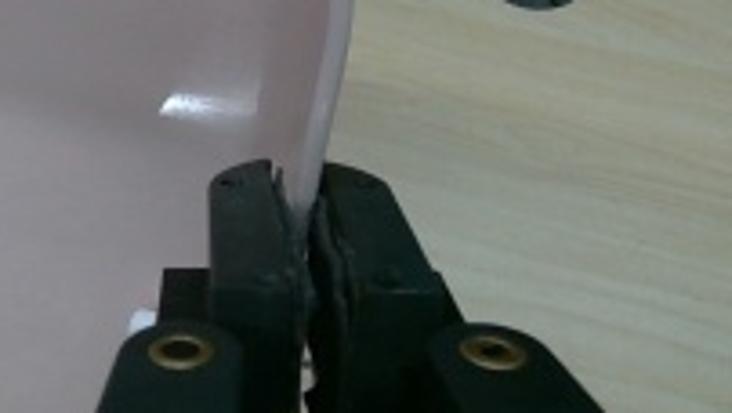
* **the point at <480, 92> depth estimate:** 34 cm
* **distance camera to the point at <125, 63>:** 16 cm
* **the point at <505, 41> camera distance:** 35 cm
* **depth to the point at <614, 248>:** 32 cm
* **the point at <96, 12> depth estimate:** 16 cm
